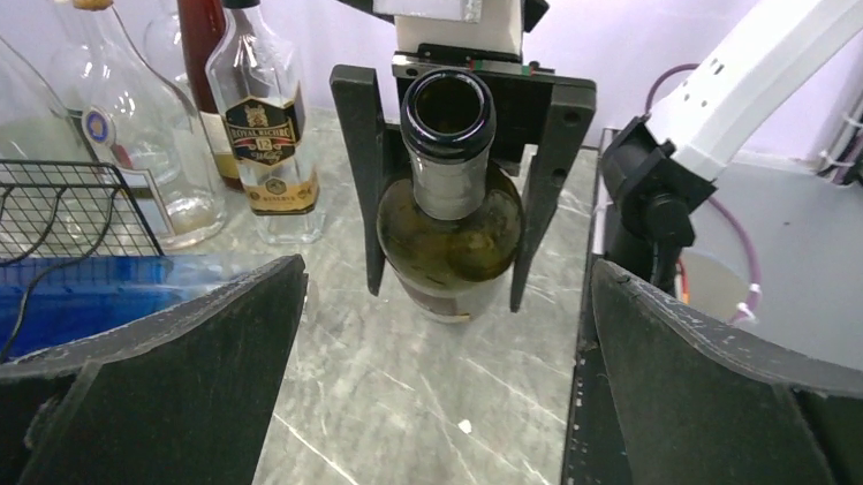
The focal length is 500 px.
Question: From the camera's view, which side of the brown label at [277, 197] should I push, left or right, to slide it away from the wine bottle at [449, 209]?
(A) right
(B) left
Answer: A

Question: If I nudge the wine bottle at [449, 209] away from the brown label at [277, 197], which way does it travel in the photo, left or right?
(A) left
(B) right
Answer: B

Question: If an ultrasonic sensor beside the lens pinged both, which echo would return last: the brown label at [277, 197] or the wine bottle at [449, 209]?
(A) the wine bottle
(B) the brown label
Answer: B

